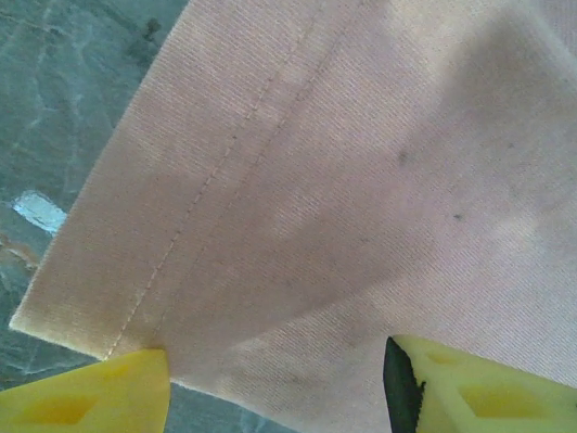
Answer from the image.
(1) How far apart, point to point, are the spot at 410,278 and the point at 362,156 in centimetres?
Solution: 3.5 centimeters
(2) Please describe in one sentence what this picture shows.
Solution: The picture shows a close view of a pale pink cloth with a stitched hem and a few small dark spots, lying on a grey-green surface, with two yellow gripper fingers visible at the lower edge.
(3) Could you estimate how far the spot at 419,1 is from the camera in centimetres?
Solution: 9.0 centimeters
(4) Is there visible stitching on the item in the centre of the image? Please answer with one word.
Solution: Yes
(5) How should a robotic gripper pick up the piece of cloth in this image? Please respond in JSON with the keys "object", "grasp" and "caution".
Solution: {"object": "pink cloth", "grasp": "Pinch the fabric at its corner or along an edge, then lift it slowly.", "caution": "The cloth is flexible and lies flat, so avoid pressing the fingers hard against the surface beneath it."}
